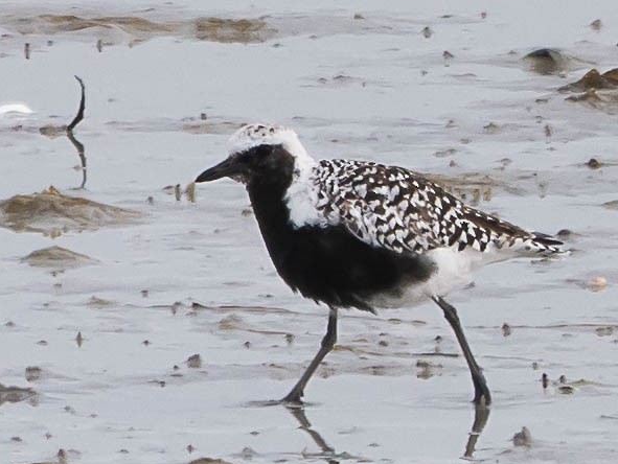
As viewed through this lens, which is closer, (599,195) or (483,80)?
(599,195)

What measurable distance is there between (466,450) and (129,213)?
14.1ft

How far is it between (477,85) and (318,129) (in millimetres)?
1694

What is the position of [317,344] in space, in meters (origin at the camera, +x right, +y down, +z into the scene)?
(0.04, 0.56, 12.62)

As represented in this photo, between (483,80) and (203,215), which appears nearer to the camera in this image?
(203,215)

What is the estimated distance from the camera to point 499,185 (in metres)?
15.4

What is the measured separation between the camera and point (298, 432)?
444 inches

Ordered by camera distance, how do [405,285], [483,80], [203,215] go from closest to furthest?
[405,285] → [203,215] → [483,80]

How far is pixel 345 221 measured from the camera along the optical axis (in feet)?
39.3

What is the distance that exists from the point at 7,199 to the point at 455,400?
4.08m

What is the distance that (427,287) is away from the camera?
12.2m

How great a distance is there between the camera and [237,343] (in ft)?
41.2

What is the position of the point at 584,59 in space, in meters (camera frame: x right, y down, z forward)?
(2.04, -1.28, 18.82)

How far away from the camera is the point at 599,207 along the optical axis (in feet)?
49.5

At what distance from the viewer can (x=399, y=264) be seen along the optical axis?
12.1 meters

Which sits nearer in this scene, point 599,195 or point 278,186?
point 278,186

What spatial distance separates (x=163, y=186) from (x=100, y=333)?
284cm

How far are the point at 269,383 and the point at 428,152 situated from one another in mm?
4480

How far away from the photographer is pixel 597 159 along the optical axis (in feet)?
52.9

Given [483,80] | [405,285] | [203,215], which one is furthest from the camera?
[483,80]

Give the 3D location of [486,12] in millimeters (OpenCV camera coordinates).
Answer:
(1423, -1763, 20313)

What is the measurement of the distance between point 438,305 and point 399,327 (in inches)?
28.2

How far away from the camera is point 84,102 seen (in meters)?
16.5
